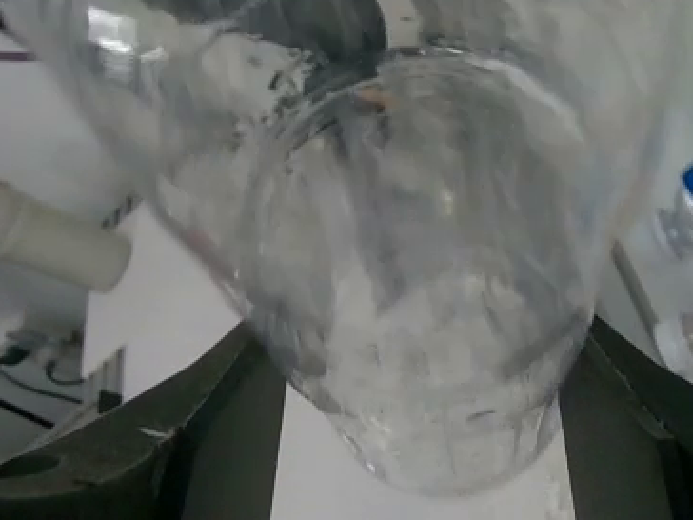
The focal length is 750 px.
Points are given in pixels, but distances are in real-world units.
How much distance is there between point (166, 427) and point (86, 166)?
3.849 ft

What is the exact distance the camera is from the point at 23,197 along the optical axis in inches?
37.38

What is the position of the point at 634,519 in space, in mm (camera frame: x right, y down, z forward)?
(35, 31, 88)

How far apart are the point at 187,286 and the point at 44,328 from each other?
67.3 cm

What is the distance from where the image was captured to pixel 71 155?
1.172 metres

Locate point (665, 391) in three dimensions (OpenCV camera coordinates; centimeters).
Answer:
(4.1, 1.7, 9.5)

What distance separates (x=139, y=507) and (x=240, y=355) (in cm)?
4.5

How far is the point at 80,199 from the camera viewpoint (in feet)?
4.053

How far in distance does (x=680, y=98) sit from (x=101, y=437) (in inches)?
19.45

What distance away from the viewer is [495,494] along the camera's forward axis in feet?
1.581

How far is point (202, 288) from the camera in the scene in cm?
84.0

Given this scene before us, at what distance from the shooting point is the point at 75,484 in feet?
0.231

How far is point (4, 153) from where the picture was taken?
1.154 m

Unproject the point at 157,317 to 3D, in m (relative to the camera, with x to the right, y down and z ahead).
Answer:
(-0.213, 0.064, 0.890)

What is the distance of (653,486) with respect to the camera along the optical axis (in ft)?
0.263

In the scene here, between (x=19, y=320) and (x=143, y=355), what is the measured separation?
631 mm

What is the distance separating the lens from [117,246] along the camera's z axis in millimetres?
986
